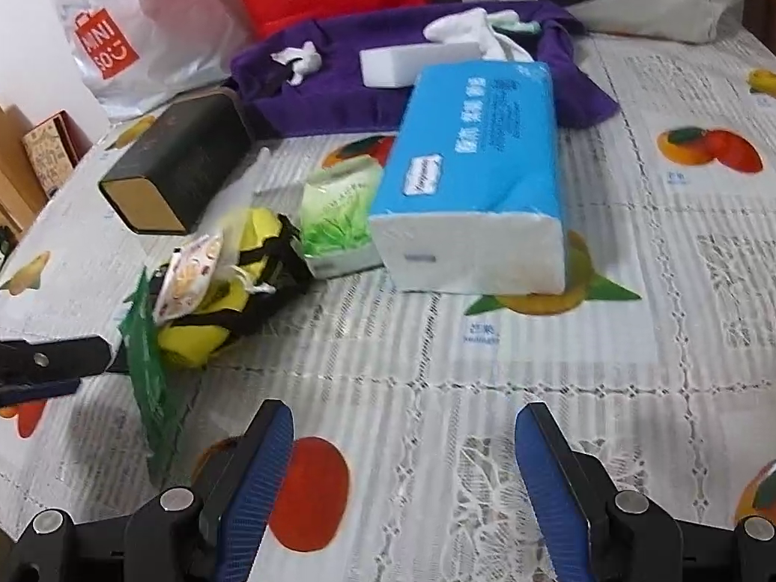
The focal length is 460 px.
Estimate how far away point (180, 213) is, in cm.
31.7
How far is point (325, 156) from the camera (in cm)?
34.8
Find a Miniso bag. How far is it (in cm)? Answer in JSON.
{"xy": [147, 34], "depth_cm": 43.0}
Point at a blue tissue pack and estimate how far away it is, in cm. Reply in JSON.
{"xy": [467, 203], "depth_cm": 19.5}
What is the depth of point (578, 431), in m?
0.18
